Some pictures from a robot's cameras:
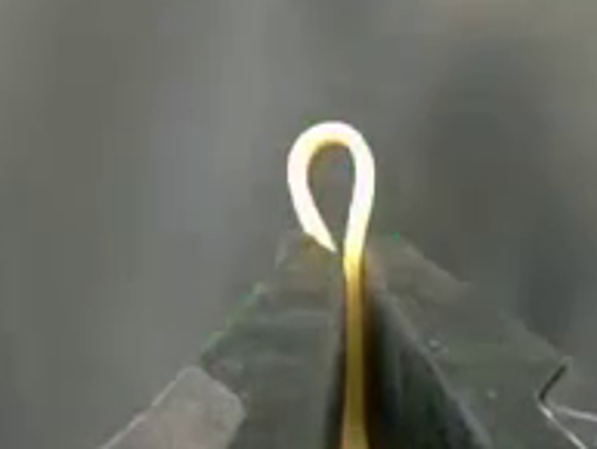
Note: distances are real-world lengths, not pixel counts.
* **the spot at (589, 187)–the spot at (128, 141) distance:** 0.106 meters
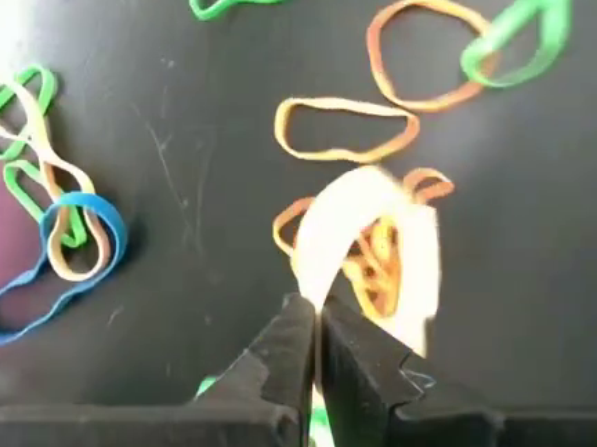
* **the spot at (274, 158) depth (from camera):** 0.259 meters
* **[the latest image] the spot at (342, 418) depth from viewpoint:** 0.082 meters
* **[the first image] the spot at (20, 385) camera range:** 0.204 meters
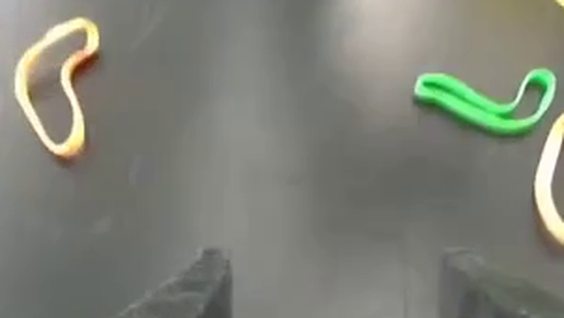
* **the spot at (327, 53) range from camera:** 0.304 meters
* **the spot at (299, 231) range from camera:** 0.252 meters
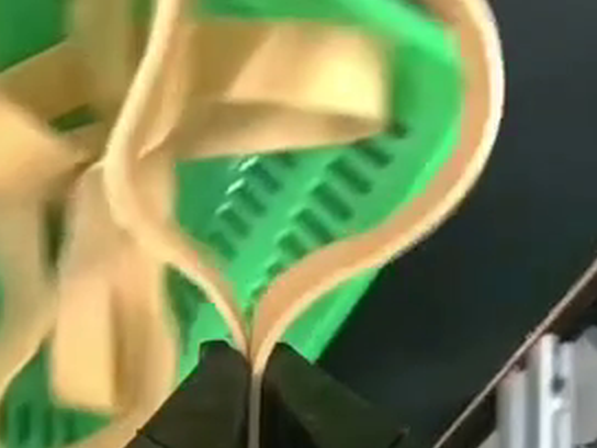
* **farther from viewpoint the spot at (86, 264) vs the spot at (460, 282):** The spot at (460, 282)
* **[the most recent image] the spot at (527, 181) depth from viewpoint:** 0.248 meters
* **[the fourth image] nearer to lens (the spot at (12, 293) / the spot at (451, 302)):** The spot at (12, 293)
